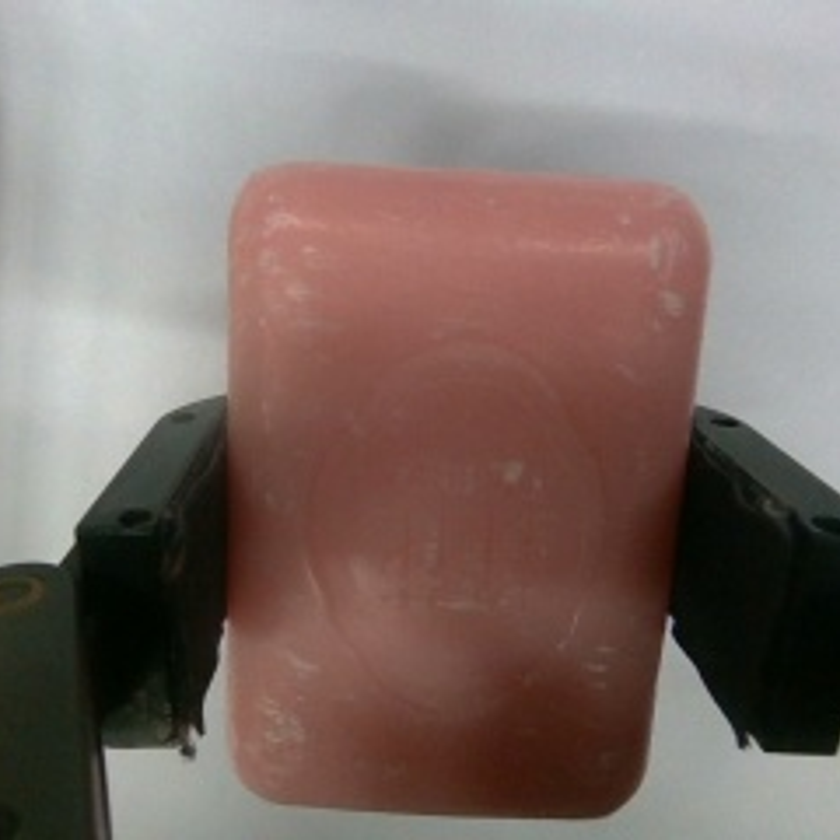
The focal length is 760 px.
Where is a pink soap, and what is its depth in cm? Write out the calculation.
Pixel: (467, 306)
Opposite edges: (232, 483), (676, 502)
Span in pixels = √((676 − 232)² + (502 − 483)²) = 444 px
Real span ≈ 4.4 cm
Distance = focal length × real span ÷ span in pixels = 760 × 4.4 ÷ 444 = 7.5 cm
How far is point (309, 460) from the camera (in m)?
0.072
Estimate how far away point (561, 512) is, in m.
0.073
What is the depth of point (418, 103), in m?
0.137
